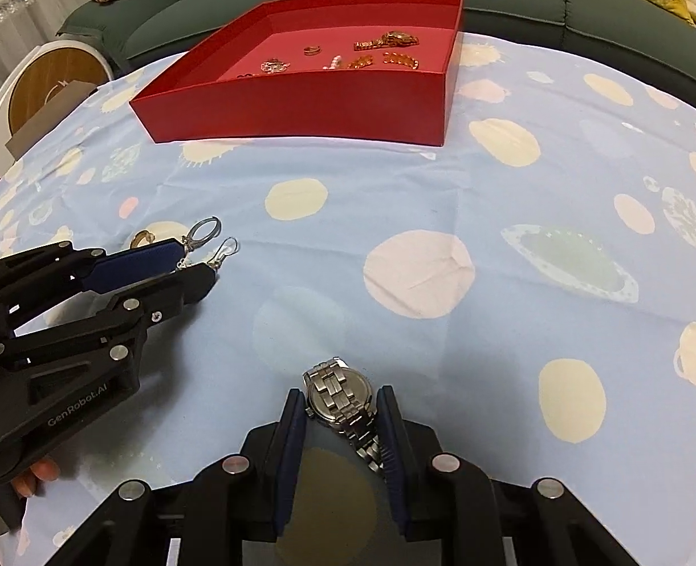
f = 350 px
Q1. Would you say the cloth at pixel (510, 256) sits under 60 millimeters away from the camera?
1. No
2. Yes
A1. 1

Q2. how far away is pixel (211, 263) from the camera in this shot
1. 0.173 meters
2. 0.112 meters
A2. 1

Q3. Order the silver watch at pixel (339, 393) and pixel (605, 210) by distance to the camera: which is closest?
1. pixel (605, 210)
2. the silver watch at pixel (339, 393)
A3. 2

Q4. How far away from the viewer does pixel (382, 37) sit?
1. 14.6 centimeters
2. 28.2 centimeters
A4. 2

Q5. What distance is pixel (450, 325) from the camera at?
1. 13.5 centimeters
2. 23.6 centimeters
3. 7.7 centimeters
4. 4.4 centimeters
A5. 1

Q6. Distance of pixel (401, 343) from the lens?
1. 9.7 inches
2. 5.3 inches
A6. 2

